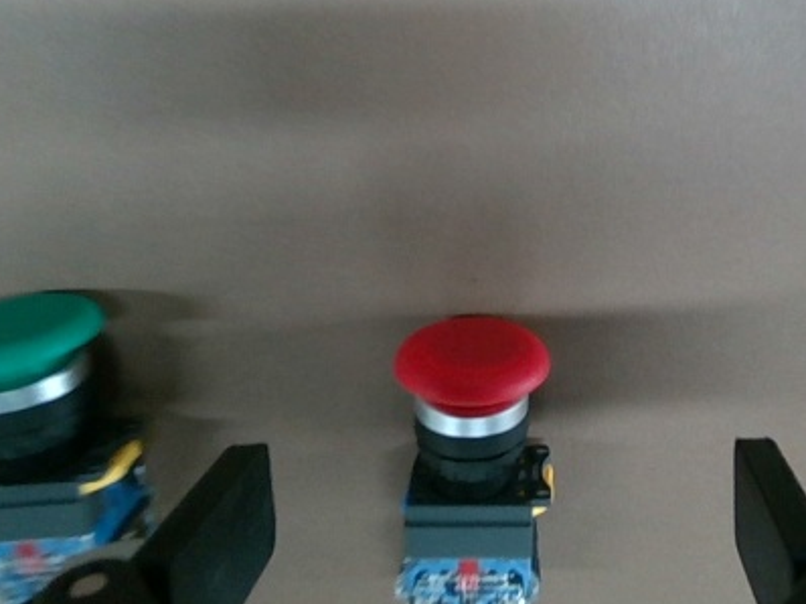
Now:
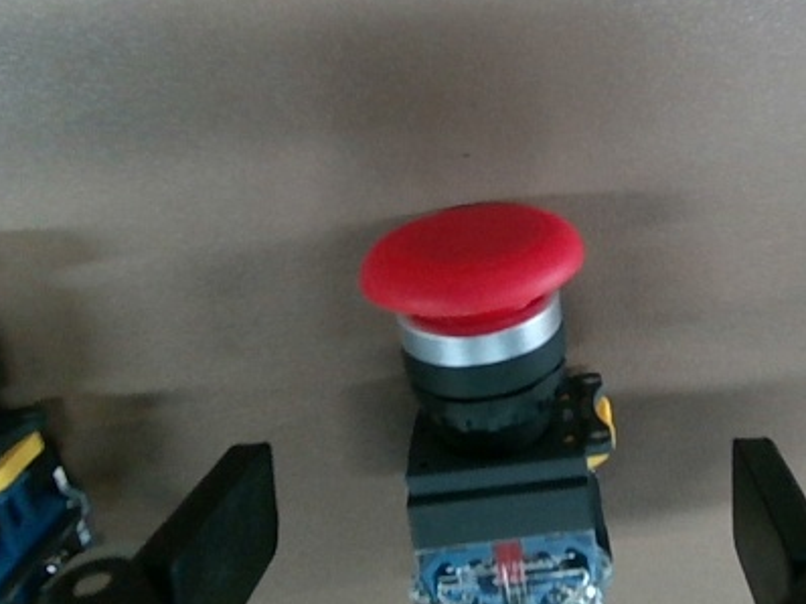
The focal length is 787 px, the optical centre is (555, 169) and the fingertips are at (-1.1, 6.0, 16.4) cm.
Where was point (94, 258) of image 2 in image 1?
[193, 317]
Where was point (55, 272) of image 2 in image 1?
[164, 323]
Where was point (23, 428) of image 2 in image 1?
[128, 435]
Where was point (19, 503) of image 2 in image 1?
[118, 490]
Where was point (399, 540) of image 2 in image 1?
[395, 550]
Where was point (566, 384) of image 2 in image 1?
[524, 453]
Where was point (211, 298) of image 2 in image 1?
[277, 357]
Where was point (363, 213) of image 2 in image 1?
[396, 311]
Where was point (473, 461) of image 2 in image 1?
[453, 501]
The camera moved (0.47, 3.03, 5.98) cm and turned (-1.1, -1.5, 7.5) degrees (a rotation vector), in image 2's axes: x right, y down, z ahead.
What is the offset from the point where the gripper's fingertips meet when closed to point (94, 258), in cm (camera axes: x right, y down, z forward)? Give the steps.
Same point in image 1: (193, 317)
Lens distortion: small
Corrected for the turn = (193, 317) rotated by (1.1, 1.5, -7.5) degrees = (240, 344)
Disparity in x = 240 - 94 = 146 px
Pixels from centre = 240 - 555 = -315 px
Depth = (focal length × move right - pixels from centre × move ahead) / disparity = (787 × 0.47 - (-315) × 5.98) / 146 = (369.89 - (-1883.7)) / 146 = 2253.59 / 146 = 15.4 cm
Right of the camera = (x - centre x) × depth / focal length = (94 - 555) × 15.4 / 787 = -9.0 cm
Down from the camera = (y - centre y) × depth / focal length = (258 - 169) × 15.4 / 787 = 1.7 cm
From the fingertips = (right, down, depth) - fingertips = (-9.0, 1.7, 15.4) - (-1.1, 6.0, 16.4) = (-7.9, -4.3, -1.0) cm
Would the fingertips close on that exact spot? no
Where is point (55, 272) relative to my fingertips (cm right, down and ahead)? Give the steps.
Same point in image 1: (164, 323)
Lens distortion: small
Corrected for the turn = (164, 323) rotated by (1.1, 1.5, -7.5) degrees = (213, 353)
Disparity in x = 213 - 55 = 158 px
Pixels from centre = 213 - 555 = -342 px
Depth = (focal length × move right - pixels from centre × move ahead) / disparity = (787 × 0.47 - (-342) × 5.98) / 158 = (369.89 - (-2045.16)) / 158 = 2415.05 / 158 = 15.3 cm
Right of the camera = (x - centre x) × depth / focal length = (55 - 555) × 15.3 / 787 = -9.7 cm
Down from the camera = (y - centre y) × depth / focal length = (272 - 169) × 15.3 / 787 = 2.0 cm
From the fingertips = (right, down, depth) - fingertips = (-9.7, 2.0, 15.3) - (-1.1, 6.0, 16.4) = (-8.6, -4.0, -1.1) cm
Would the fingertips close on that exact spot? no
